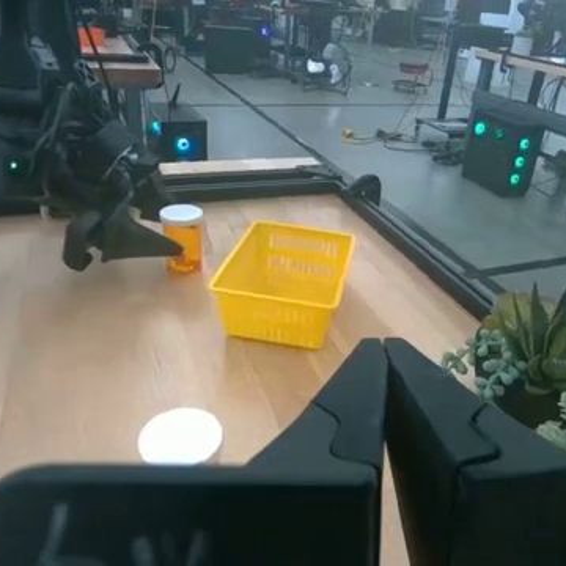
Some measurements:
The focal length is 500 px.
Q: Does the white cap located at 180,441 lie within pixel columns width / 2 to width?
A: no
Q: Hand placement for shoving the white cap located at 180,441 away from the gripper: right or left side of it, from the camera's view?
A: right
